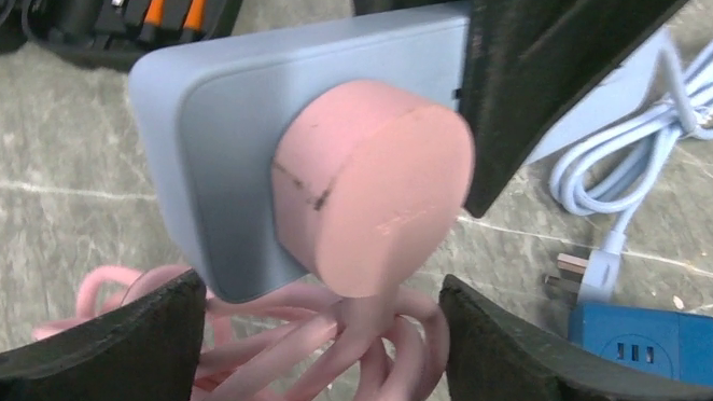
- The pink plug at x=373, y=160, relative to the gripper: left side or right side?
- right
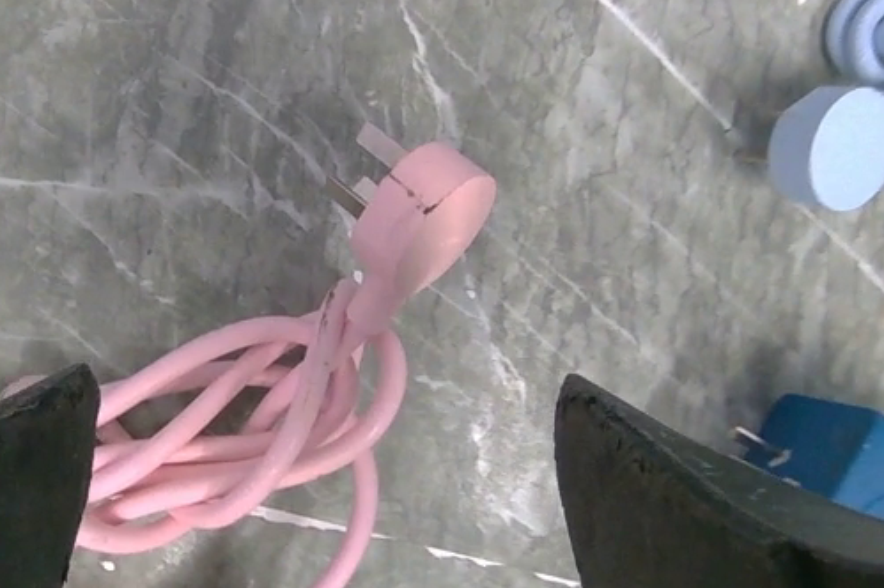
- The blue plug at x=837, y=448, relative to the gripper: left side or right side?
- right
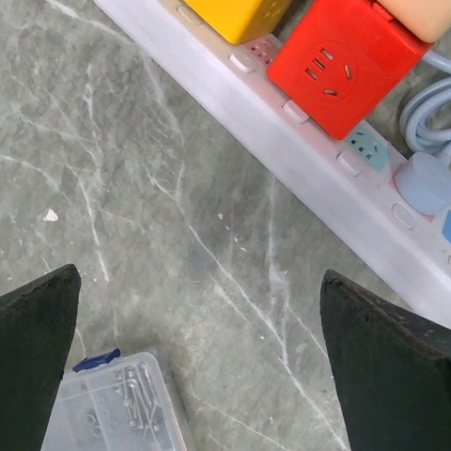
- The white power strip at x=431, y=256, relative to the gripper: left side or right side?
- right
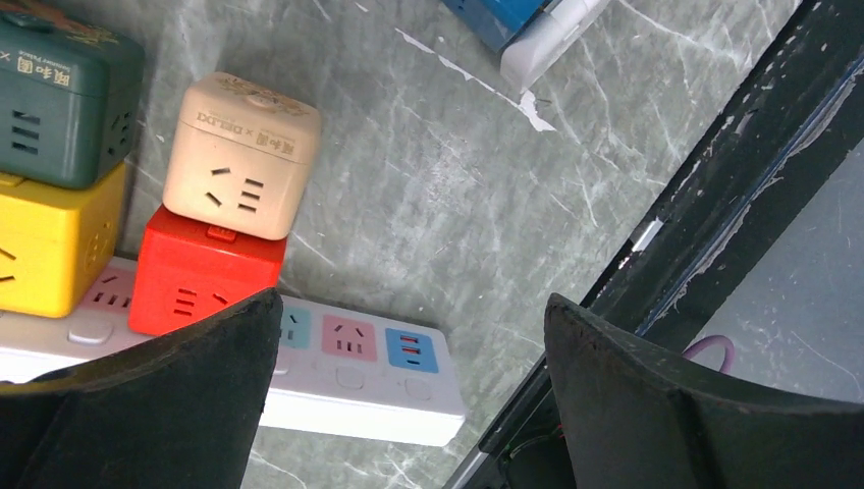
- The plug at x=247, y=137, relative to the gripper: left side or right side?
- left
